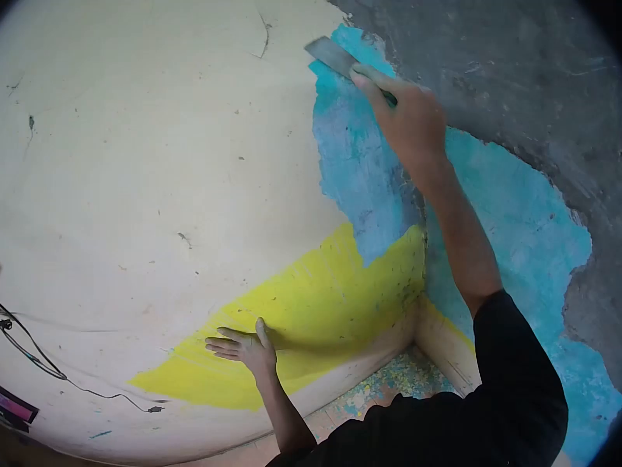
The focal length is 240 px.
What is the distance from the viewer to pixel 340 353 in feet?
2.628

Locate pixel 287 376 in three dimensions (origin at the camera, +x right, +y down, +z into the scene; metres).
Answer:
(-0.072, 0.484, 0.706)

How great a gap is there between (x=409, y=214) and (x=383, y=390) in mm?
1295

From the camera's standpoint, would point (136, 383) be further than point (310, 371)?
No

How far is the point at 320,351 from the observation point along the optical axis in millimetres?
718

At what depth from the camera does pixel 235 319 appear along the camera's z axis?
1.451 feet

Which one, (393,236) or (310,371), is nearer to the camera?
(393,236)

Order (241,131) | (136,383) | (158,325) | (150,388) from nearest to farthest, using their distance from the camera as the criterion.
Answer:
(241,131)
(158,325)
(136,383)
(150,388)

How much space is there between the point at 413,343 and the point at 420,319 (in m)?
0.476

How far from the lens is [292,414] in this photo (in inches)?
16.24

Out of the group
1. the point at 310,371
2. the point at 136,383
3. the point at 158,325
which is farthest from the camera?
the point at 310,371

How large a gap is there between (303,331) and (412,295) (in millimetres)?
463

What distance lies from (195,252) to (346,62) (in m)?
0.331

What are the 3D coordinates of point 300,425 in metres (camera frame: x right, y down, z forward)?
(-0.015, 0.424, 0.406)

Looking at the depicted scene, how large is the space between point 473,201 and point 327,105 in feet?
1.054

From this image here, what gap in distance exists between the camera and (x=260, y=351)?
0.454 metres

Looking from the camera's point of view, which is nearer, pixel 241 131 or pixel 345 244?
pixel 241 131

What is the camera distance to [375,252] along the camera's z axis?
21.66 inches

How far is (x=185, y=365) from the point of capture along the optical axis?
0.448 metres

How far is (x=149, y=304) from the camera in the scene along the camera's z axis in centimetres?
31.4

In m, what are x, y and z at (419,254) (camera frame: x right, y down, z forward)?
(0.323, 0.060, 0.661)

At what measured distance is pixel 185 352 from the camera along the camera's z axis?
424 millimetres

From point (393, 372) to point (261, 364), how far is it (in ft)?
4.087
